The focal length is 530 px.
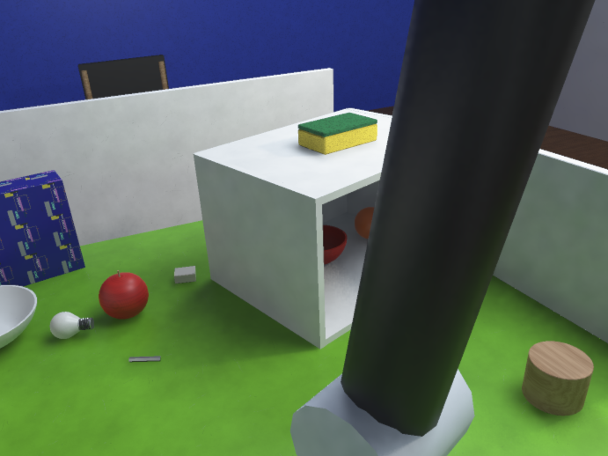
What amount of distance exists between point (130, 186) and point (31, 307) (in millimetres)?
535

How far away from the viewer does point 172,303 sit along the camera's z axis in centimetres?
79.8

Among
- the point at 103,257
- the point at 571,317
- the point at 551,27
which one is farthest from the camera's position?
the point at 103,257

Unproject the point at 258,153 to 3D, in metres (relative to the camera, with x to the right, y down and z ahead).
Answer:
(-0.065, -0.106, 0.753)

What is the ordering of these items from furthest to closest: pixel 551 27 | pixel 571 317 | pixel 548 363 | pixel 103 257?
pixel 103 257, pixel 571 317, pixel 548 363, pixel 551 27

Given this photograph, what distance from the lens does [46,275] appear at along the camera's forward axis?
0.874m

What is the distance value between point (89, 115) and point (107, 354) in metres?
0.648

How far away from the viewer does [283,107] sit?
1.323 m

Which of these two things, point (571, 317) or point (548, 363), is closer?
point (548, 363)

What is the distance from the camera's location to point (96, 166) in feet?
3.918

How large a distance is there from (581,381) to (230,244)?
47.1cm

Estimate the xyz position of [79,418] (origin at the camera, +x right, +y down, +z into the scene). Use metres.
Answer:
(-0.257, 0.218, 0.592)

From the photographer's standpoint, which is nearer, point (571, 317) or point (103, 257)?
point (571, 317)

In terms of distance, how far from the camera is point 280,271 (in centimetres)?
69.8

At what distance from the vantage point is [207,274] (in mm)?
872

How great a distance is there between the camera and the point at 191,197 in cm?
131.6

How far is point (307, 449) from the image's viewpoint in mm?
408

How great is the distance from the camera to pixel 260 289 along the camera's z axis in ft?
2.461

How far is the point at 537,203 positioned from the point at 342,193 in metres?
0.285

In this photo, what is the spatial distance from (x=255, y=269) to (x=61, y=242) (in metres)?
0.362

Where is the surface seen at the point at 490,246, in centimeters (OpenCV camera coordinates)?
(9.9, 1.0, 28.6)

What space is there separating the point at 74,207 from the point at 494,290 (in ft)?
3.035
